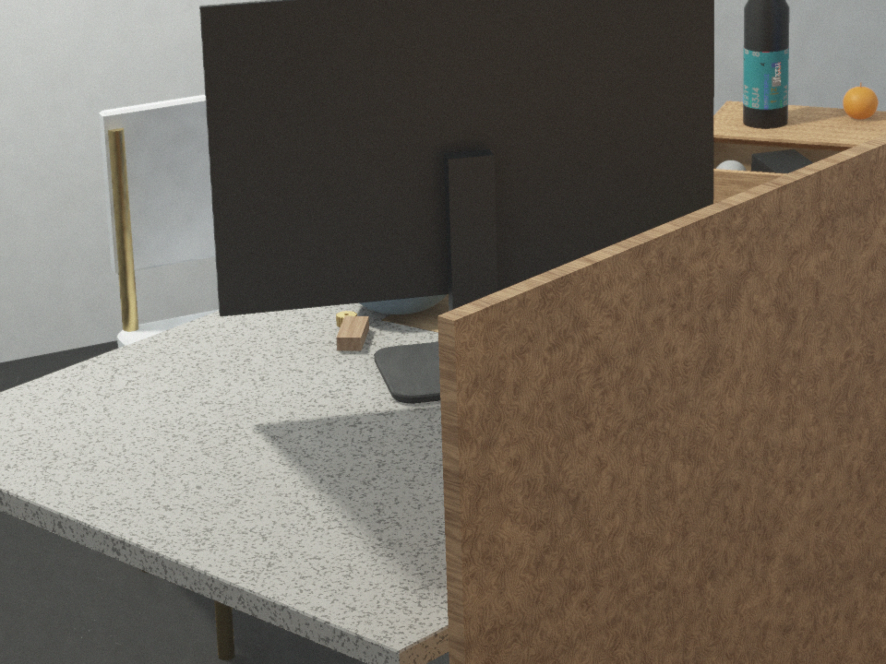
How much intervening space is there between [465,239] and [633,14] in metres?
0.329

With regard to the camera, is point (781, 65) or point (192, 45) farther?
point (192, 45)

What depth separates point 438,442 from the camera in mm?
3125

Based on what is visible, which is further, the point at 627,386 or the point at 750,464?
the point at 750,464

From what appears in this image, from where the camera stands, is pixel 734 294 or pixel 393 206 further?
pixel 393 206

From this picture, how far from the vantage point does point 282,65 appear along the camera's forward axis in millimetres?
3142

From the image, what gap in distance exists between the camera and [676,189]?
10.803 feet

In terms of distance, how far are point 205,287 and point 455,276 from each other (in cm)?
284.1

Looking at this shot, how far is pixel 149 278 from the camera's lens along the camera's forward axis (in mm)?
5969

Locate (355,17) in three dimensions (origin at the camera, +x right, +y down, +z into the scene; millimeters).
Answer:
(-100, -361, 3139)

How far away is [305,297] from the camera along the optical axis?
10.647 feet

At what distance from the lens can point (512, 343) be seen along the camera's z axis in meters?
2.516

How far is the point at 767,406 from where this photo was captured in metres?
2.850

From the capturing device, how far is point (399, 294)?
3.268 meters

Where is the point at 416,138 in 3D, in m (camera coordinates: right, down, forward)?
(-0.031, -0.226, 3.205)

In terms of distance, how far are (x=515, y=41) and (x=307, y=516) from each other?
633 mm

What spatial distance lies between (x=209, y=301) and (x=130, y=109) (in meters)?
1.472

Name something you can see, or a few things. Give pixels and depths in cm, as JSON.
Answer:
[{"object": "block", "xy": [353, 333], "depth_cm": 341.0}]
